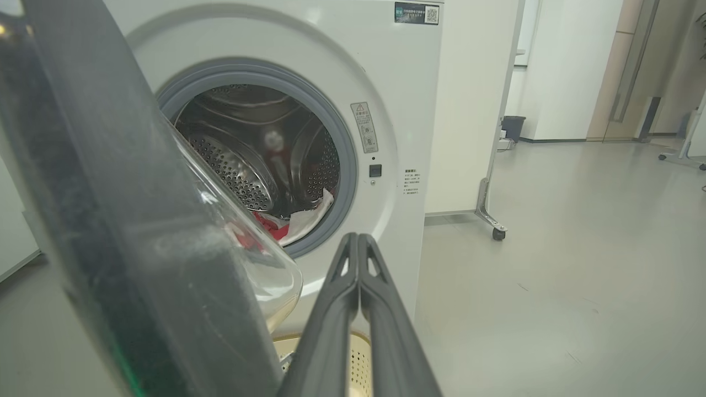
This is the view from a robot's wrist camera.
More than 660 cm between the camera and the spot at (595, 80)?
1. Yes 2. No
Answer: 2
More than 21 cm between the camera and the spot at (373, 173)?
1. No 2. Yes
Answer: 2
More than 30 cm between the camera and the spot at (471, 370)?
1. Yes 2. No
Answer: 1
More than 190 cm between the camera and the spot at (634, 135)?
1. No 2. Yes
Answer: 2
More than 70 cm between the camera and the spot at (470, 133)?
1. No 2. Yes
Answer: 2
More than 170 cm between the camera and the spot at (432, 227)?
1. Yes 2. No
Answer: 2
